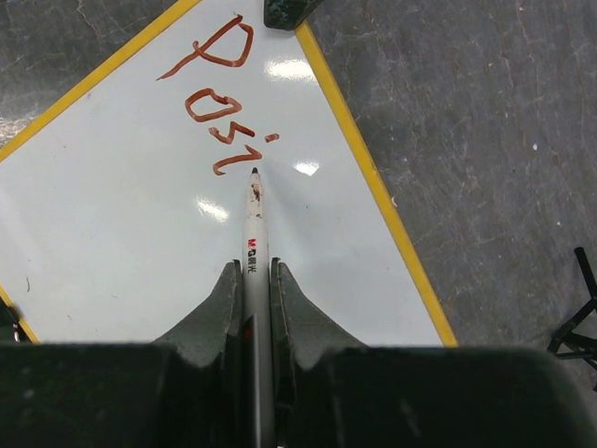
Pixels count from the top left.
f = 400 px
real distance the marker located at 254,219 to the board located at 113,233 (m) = 0.119
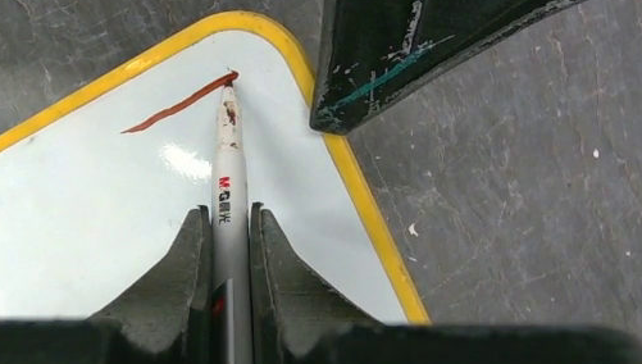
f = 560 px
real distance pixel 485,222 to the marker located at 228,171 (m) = 0.364
